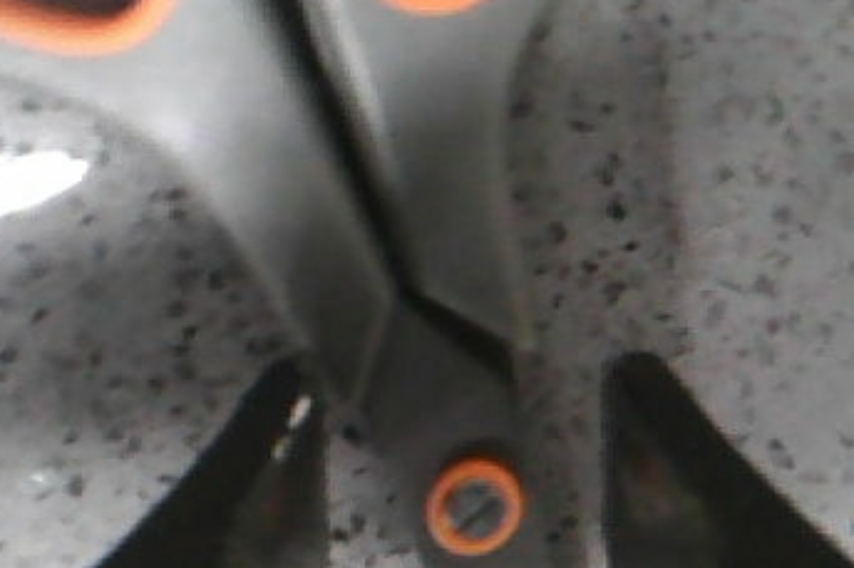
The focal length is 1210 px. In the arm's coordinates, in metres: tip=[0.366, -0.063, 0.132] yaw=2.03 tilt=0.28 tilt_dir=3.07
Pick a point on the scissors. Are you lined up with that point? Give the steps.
Scissors: pixel (264, 117)
Going straight down, the gripper lands at: (454, 393)
Error right in the picture ≈ -0.019 m
Error up in the picture ≈ 0.032 m
Picture right, in the arm's axes = (cos(yaw), sin(yaw)) = (cos(2.03), sin(2.03)) = (-0.443, 0.896)
Picture up, in the arm's axes = (-sin(yaw), cos(yaw)) = (-0.896, -0.443)
Move = error right * picture right + error up * picture up = -0.019 * (-0.443, 0.896) + 0.032 * (-0.896, -0.443) = (-0.020, -0.031) m
Target = tip + move = (0.366, -0.063) + (-0.020, -0.031) = (0.346, -0.094) m
Length of the move = sqrt((-0.020)^2 + (-0.031)^2) = 0.037 m
Lined up (within 0.02 m)? 0.037 >= 0.02, so no
